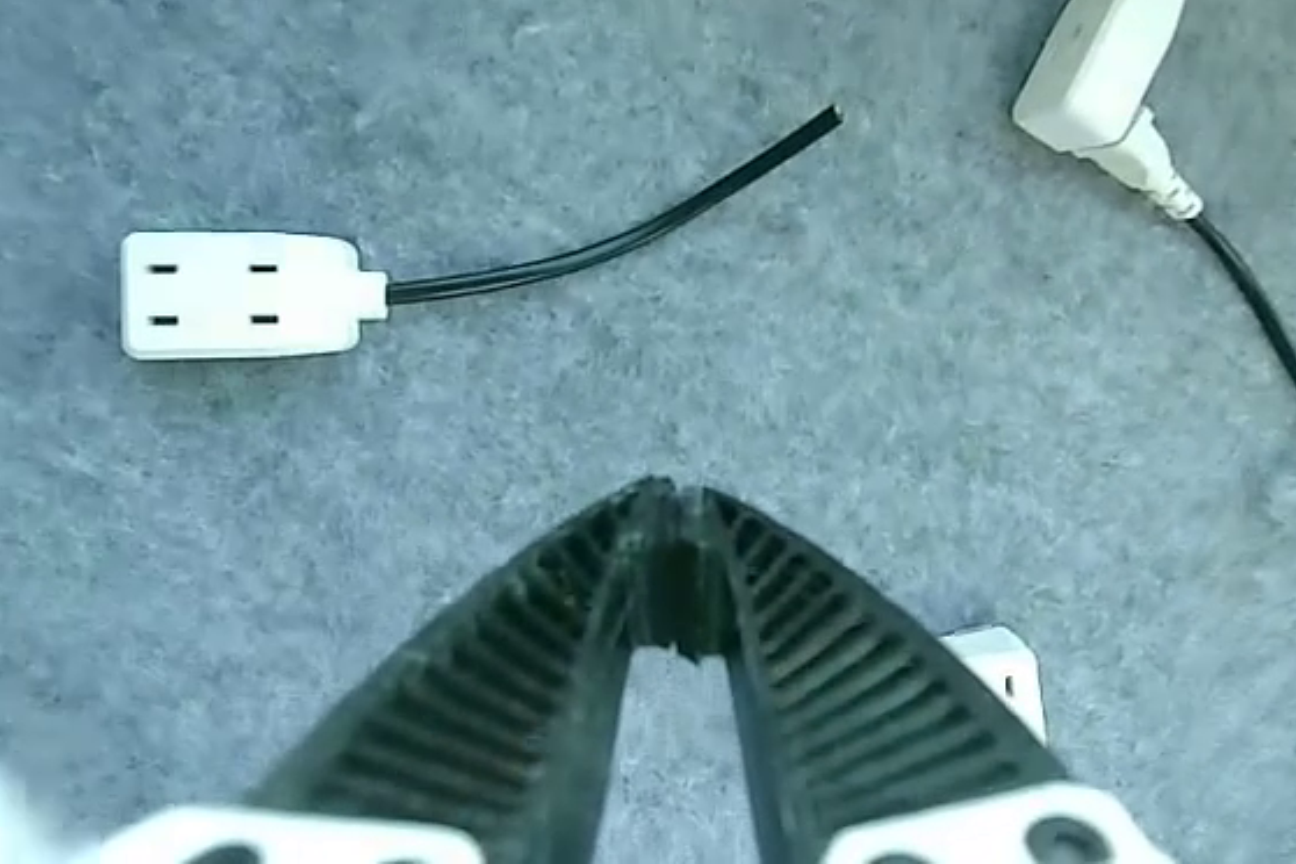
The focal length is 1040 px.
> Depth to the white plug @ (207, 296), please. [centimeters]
24 cm.
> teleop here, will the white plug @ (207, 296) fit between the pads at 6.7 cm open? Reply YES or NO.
YES.
